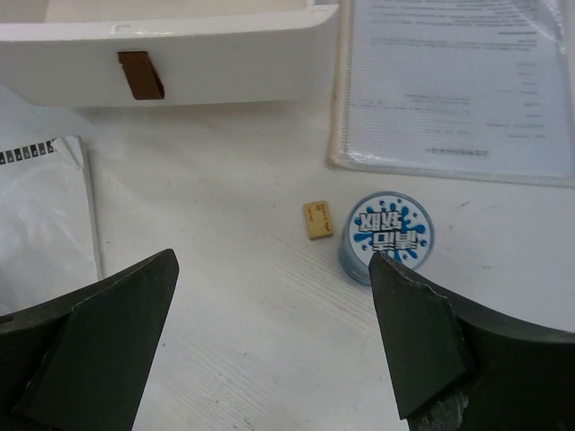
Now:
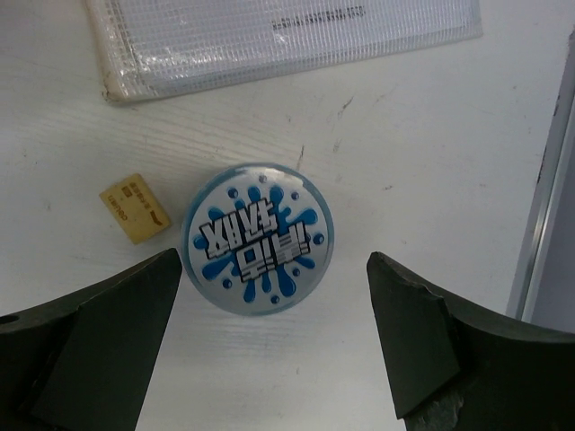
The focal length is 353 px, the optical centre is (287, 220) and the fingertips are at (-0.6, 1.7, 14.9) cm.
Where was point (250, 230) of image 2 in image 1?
[385, 224]
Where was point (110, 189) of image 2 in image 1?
[310, 203]
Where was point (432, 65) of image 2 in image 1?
[535, 196]
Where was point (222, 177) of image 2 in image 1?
[378, 193]
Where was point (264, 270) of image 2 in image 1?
[387, 249]
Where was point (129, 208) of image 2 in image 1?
[316, 216]
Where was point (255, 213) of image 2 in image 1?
[390, 216]
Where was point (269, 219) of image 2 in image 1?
[398, 222]
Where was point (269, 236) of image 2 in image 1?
[395, 231]
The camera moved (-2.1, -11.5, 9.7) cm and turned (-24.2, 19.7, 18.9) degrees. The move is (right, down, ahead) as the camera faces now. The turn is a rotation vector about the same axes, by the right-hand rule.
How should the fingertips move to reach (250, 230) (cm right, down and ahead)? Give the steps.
Match in image 1: (385, 224)
Lens distortion: small
Corrected for the turn = (385, 224) rotated by (24.2, -19.7, -18.9) degrees = (235, 55)
Disparity in y = 55 − 230 = -175 px
Pixels from centre = 55 − 220 = -165 px
Depth = (focal length × move down − pixels from centre × move ahead) ÷ disparity = (353 × (-11.5) − (-165) × 9.7) ÷ (-175) = (-4059.5 − (-1600.5)) ÷ (-175) = -2459 ÷ (-175) = 14.1 cm
Right of the camera = (x − centre x) × depth ÷ focal length = (250 − 287) × 14.1 ÷ 353 = -1.5 cm
Down from the camera = (y − centre y) × depth ÷ focal length = (230 − 220) × 14.1 ÷ 353 = 0.4 cm
Offset = (right, down, depth) − fingertips = (-1.5, 0.4, 14.1) − (-0.6, 1.7, 14.9) = (-0.9, -1.3, -0.8) cm
Between the fingers? maybe
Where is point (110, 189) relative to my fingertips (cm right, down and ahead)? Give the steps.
Match in image 1: (310, 203)
Lens distortion: small
Corrected for the turn = (310, 203) rotated by (24.2, -19.7, -18.9) degrees = (145, 52)
Disparity in y = 52 − 189 = -137 px
Pixels from centre = 52 − 220 = -168 px
Depth = (focal length × move down − pixels from centre × move ahead) ÷ disparity = (353 × (-11.5) − (-168) × 9.7) ÷ (-137) = (-4059.5 − (-1629.6)) ÷ (-137) = -2429.9 ÷ (-137) = 17.7 cm
Right of the camera = (x − centre x) × depth ÷ focal length = (110 − 287) × 17.7 ÷ 353 = -8.9 cm
Down from the camera = (y − centre y) × depth ÷ focal length = (189 − 220) × 17.7 ÷ 353 = -1.6 cm
Offset = (right, down, depth) − fingertips = (-8.9, -1.6, 17.7) − (-0.6, 1.7, 14.9) = (-8.3, -3.3, 2.8) cm
Between the fingers? no
